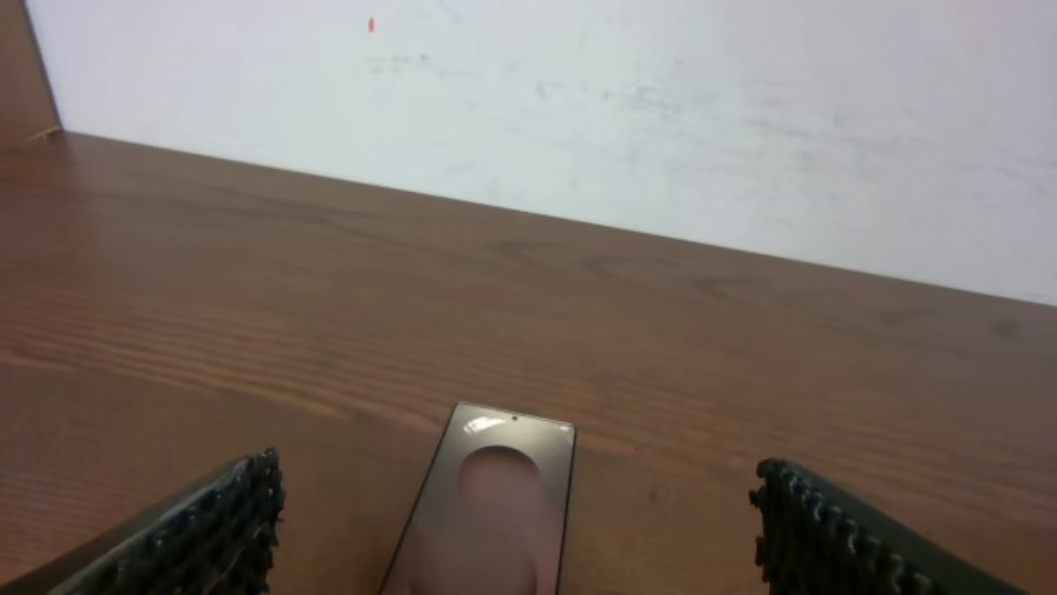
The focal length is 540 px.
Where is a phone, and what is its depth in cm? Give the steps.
Position in the image: (483, 537)
Opposite edges: (419, 498), (564, 516)
Size in the image = √((564 - 419)² + (516 - 498)²) = 146 px
Real size ≈ 7.8 cm
Distance = focal length · real size / size in the image = 540 · 7.8 / 146 = 28.8 cm
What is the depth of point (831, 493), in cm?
7.9
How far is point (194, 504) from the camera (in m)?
0.07
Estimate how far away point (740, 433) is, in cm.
36.2
